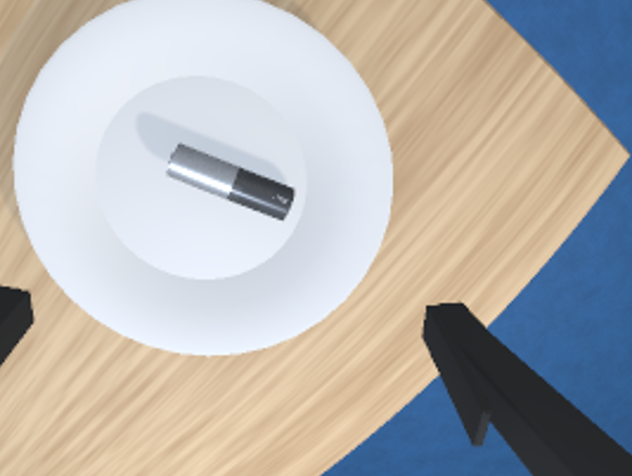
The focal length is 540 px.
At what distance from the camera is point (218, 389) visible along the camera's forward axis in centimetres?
34.4

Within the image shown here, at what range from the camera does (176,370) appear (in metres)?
0.336

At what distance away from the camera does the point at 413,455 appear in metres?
1.325

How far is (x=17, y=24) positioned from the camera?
241 millimetres

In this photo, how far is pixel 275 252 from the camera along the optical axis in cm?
30.2

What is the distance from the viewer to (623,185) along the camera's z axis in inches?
42.32
